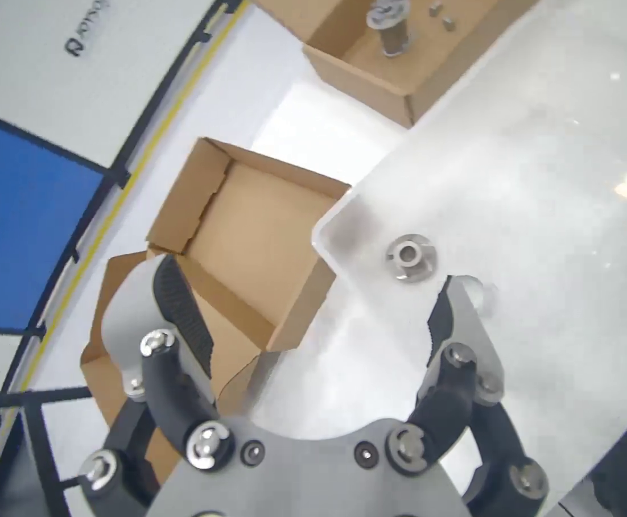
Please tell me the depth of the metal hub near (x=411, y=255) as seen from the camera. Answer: 0.31 meters
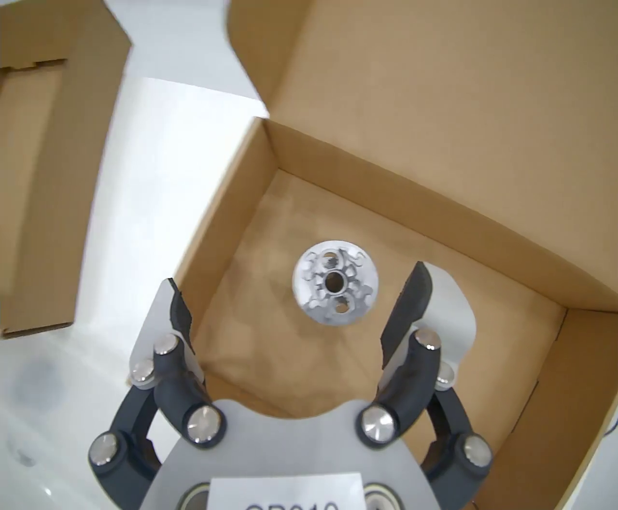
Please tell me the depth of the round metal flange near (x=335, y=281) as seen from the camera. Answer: 0.17 meters
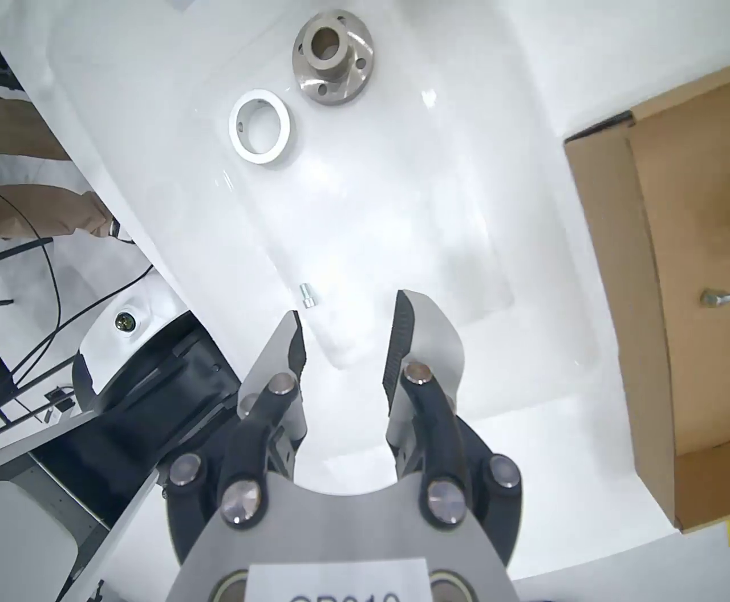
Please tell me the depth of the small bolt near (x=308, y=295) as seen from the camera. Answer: 0.26 meters
